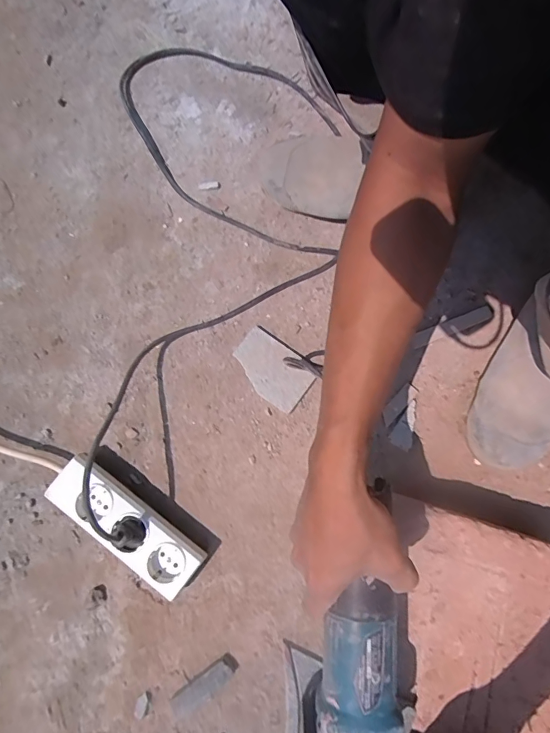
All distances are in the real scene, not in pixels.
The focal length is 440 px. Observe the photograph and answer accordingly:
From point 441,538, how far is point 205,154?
55.9 cm

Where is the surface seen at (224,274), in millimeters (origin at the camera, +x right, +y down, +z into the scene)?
(-66, -122, 574)

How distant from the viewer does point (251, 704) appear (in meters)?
0.49

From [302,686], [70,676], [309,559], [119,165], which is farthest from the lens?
[119,165]

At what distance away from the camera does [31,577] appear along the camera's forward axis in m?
0.52

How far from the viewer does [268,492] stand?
1.722 ft

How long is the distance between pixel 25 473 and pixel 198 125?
0.52 metres

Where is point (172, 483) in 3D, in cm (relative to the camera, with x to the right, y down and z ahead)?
(-12.5, 14.3, 53.2)

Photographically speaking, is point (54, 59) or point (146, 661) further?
point (54, 59)

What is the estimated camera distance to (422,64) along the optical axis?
0.719 ft

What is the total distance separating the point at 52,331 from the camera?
0.56 m

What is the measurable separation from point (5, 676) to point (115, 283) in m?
0.48

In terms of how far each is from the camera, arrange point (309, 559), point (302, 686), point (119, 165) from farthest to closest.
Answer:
1. point (119, 165)
2. point (302, 686)
3. point (309, 559)

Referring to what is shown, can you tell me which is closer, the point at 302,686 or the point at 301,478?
the point at 302,686

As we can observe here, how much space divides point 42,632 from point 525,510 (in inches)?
23.08

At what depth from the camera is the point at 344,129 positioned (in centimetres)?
60.9

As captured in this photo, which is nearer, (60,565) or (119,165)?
(60,565)

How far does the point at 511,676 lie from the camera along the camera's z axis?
39.9cm

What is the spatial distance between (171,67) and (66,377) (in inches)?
18.36

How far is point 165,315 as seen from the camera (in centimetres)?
56.4

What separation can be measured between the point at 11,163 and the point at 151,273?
269mm

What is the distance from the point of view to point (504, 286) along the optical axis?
1.901ft

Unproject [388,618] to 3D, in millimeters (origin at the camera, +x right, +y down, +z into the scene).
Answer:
(88, 196, 338)
